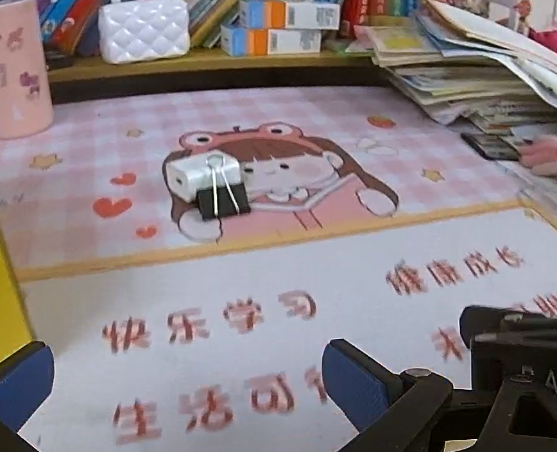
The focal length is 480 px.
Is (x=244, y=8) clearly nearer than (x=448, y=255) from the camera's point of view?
No

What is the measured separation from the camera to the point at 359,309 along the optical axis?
31.1 cm

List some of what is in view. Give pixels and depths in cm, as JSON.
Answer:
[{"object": "small white block", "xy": [197, 174], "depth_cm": 38.3}, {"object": "pink cylinder", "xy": [8, 72], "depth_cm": 44.5}, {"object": "black binder clip", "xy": [220, 200], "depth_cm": 38.3}, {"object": "white purse", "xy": [143, 27], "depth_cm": 59.0}]

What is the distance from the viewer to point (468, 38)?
55.2 centimetres

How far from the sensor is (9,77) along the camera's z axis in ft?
1.475

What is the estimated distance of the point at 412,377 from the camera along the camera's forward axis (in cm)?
10.5

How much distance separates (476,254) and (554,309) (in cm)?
8.2

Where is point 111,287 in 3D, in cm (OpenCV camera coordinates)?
(-11.0, 4.2, 30.5)

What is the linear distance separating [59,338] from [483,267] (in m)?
0.314

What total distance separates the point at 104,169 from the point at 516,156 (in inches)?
18.81

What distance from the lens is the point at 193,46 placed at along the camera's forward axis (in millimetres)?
686

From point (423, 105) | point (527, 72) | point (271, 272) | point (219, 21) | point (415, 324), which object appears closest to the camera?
point (415, 324)

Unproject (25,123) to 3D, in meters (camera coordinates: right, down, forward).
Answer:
(-0.286, -0.120, 0.485)

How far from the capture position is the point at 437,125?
60.2cm

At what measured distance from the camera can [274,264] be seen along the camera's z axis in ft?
1.124

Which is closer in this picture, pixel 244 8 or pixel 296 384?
pixel 296 384

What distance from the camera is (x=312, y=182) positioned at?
0.447m

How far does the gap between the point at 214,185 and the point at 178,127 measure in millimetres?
181
